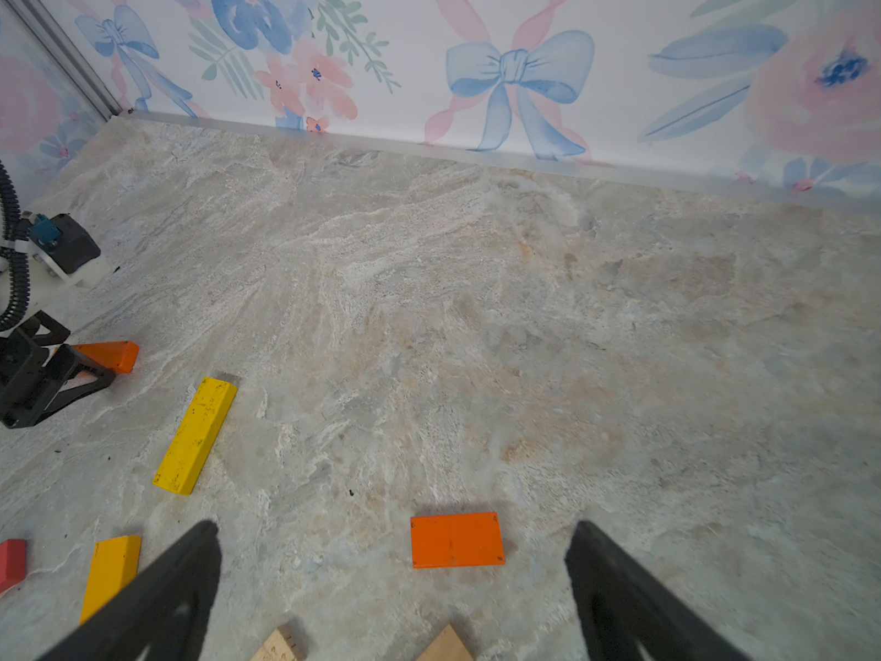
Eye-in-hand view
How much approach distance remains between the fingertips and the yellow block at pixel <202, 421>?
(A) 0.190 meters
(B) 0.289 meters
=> A
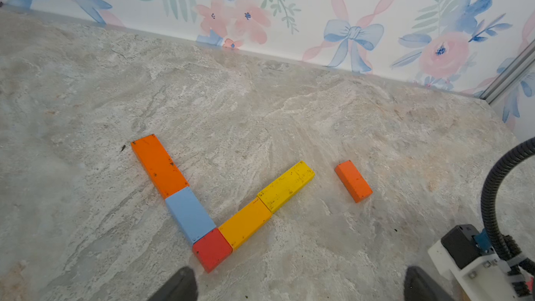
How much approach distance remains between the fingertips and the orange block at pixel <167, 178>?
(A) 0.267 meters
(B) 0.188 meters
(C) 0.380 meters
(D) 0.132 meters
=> B
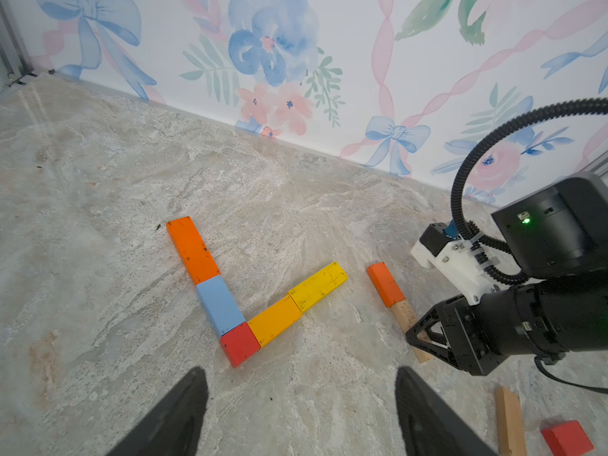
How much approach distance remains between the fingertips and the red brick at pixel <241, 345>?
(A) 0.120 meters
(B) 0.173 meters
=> A
